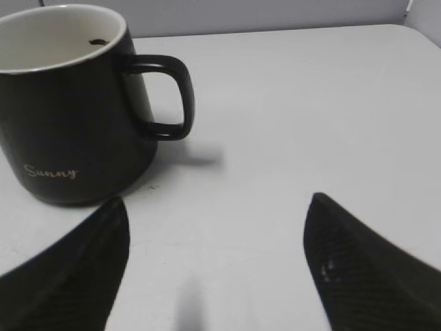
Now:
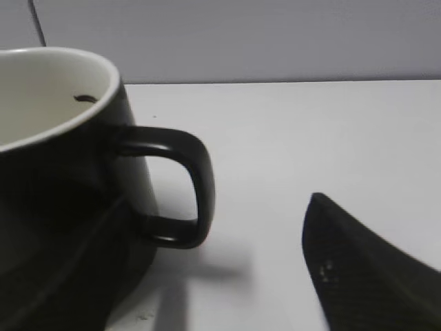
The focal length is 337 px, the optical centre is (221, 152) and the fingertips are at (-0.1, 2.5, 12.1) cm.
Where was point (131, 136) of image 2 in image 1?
[137, 60]
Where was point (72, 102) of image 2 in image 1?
[88, 45]
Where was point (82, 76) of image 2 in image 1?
[95, 24]
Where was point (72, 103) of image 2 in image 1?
[87, 46]
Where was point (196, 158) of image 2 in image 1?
[180, 72]
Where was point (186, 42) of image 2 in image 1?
out of view
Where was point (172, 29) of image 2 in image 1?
out of view
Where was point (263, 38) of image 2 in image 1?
out of view
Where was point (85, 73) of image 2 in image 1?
[98, 22]
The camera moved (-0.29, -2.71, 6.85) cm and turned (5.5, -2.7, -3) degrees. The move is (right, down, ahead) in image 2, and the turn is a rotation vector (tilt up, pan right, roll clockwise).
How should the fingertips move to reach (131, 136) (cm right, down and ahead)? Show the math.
Same point in image 1: (137, 60)
Lens distortion: small
Corrected for the turn = (137, 60) rotated by (-5.5, 2.7, 3) degrees = (159, 91)
Disparity in y = 91 - 136 = -45 px
Pixels from centre = 91 - 152 = -61 px
Depth = (focal length * move down - pixels from centre * move ahead) / disparity = (337 * (-2.71) - (-61) * 6.85) / (-45) = (-913.27 - (-417.85)) / (-45) = -495.42 / (-45) = 11.0 cm
Right of the camera = (x - centre x) * depth / focal length = (131 - 221) * 11.0 / 337 = -2.9 cm
Down from the camera = (y - centre y) * depth / focal length = (136 - 152) * 11.0 / 337 = -0.5 cm
Offset = (right, down, depth) - fingertips = (-2.9, -0.5, 11.0) - (-0.1, 2.5, 12.1) = (-2.8, -3.0, -1.1) cm
Between the fingers? no
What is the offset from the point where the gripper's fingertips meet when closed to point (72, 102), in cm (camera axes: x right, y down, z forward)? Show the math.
Same point in image 1: (88, 45)
Lens distortion: small
Corrected for the turn = (88, 45) rotated by (-5.5, 2.7, 3) degrees = (114, 75)
Disparity in x = 114 - 72 = 42 px
Pixels from centre = 114 - 221 = -107 px
Depth = (focal length * move right - pixels from centre * move ahead) / disparity = (337 * (-0.29) - (-107) * 6.85) / 42 = (-97.73 - (-732.95)) / 42 = 635.22 / 42 = 15.1 cm
Right of the camera = (x - centre x) * depth / focal length = (72 - 221) * 15.1 / 337 = -6.7 cm
Down from the camera = (y - centre y) * depth / focal length = (102 - 152) * 15.1 / 337 = -2.2 cm
Offset = (right, down, depth) - fingertips = (-6.7, -2.2, 15.1) - (-0.1, 2.5, 12.1) = (-6.6, -4.7, 3.0) cm
Between the fingers? no
